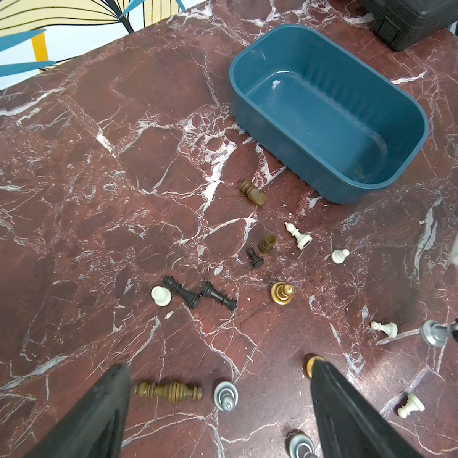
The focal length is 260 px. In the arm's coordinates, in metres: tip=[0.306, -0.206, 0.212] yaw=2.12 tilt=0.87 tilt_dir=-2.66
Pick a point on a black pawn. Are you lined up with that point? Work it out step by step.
Black pawn: pixel (191, 298)
Going straight down, the gripper lands at: (206, 353)
Offset right in the image ≈ -0.018 m
Offset up in the image ≈ 0.052 m
Image right, in the arm's axes = (cos(yaw), sin(yaw)) = (cos(2.12), sin(2.12)) = (-0.522, 0.853)
Image up, in the arm's axes = (-sin(yaw), cos(yaw)) = (-0.853, -0.522)
Move = offset right × image right + offset up × image up = -0.018 × (-0.522, 0.853) + 0.052 × (-0.853, -0.522) = (-0.035, -0.042) m
Target = tip + move = (0.306, -0.206) + (-0.035, -0.042) = (0.271, -0.248) m
Length of the move = √((-0.035)² + (-0.042)²) = 0.055 m
Lined up (within 0.02 m)? 0.055 ≥ 0.02, so no
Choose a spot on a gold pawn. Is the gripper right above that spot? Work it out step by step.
Gold pawn: pixel (176, 392)
Going straight down, the gripper lands at: (206, 353)
Offset right in the image ≈ -0.029 m
Offset up in the image ≈ -0.033 m
Image right, in the arm's axes = (cos(yaw), sin(yaw)) = (cos(2.12), sin(2.12)) = (-0.522, 0.853)
Image up, in the arm's axes = (-sin(yaw), cos(yaw)) = (-0.853, -0.522)
Move = offset right × image right + offset up × image up = -0.029 × (-0.522, 0.853) + (-0.033) × (-0.853, -0.522) = (0.043, -0.008) m
Target = tip + move = (0.306, -0.206) + (0.043, -0.008) = (0.349, -0.214) m
Length of the move = √(0.043² + (-0.008)²) = 0.044 m
Lined up (within 0.02 m)? 0.044 ≥ 0.02, so no
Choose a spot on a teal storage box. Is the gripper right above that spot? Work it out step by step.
Teal storage box: pixel (344, 128)
Going straight down, the gripper lands at: (206, 353)
Offset right in the image ≈ 0.204 m
Offset up in the image ≈ 0.290 m
Image right, in the arm's axes = (cos(yaw), sin(yaw)) = (cos(2.12), sin(2.12)) = (-0.522, 0.853)
Image up, in the arm's axes = (-sin(yaw), cos(yaw)) = (-0.853, -0.522)
Move = offset right × image right + offset up × image up = 0.204 × (-0.522, 0.853) + 0.290 × (-0.853, -0.522) = (-0.354, 0.023) m
Target = tip + move = (0.306, -0.206) + (-0.354, 0.023) = (-0.048, -0.183) m
Length of the move = √((-0.354)² + 0.023²) = 0.355 m
Lined up (within 0.02 m)? 0.355 ≥ 0.02, so no
